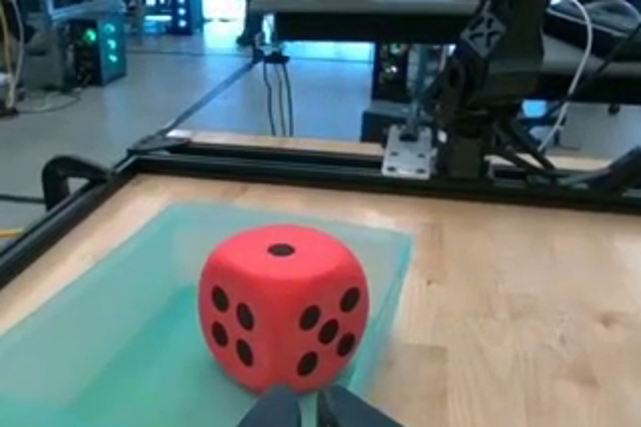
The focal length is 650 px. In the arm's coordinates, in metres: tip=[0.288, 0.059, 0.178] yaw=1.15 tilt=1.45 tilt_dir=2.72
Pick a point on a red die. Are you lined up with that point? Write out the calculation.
Red die: pixel (284, 308)
Where the gripper would land if lowered vertically: below the image
Offset right in the image ≈ 0.010 m
Offset up in the image ≈ 0.244 m
Image right, in the arm's axes = (cos(yaw), sin(yaw)) = (cos(1.15), sin(1.15)) = (0.408, 0.913)
Image up, in the arm's axes = (-sin(yaw), cos(yaw)) = (-0.913, 0.408)
Move = offset right × image right + offset up × image up = 0.010 × (0.408, 0.913) + 0.244 × (-0.913, 0.408) = (-0.219, 0.109) m
Target = tip + move = (0.288, 0.059) + (-0.219, 0.109) = (0.069, 0.168) m
Length of the move = √((-0.219)² + 0.109²) = 0.245 m
Lined up (within 0.02 m)? 0.245 ≥ 0.02, so no
